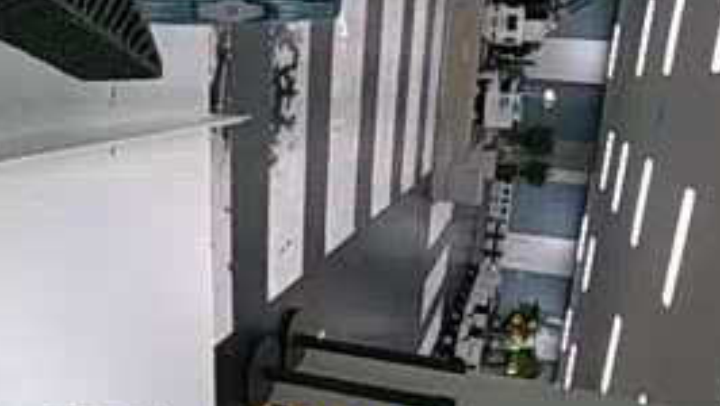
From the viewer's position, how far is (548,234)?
14580mm

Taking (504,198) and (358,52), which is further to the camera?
(504,198)

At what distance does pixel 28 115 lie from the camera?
1.271 ft

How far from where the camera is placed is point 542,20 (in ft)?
30.593

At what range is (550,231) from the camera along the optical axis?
14546mm

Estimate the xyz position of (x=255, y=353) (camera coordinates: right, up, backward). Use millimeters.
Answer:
(-446, -650, -2498)

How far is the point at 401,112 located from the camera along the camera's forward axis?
15.392ft

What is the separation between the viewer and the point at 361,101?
3.656 metres

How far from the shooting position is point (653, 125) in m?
8.190

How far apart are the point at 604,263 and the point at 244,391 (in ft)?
30.099

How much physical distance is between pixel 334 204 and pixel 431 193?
3.439 m

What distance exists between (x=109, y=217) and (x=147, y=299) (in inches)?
3.67

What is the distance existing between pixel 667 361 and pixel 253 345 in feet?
15.871

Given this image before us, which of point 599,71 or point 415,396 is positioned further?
point 599,71

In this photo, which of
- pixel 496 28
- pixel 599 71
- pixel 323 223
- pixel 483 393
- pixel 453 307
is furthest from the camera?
pixel 599 71

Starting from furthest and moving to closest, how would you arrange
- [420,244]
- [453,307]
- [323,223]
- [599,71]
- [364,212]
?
[599,71], [453,307], [420,244], [364,212], [323,223]

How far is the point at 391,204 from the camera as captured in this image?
477.3cm

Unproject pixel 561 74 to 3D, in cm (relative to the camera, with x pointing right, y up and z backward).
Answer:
(484.7, 306.5, -1416.7)

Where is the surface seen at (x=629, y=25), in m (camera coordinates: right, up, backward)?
(5.522, 3.618, -12.084)

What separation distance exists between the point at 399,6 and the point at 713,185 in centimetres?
332.0

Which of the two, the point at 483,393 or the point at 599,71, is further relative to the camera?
the point at 599,71

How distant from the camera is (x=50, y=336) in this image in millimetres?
416

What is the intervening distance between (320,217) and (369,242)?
3.777 feet
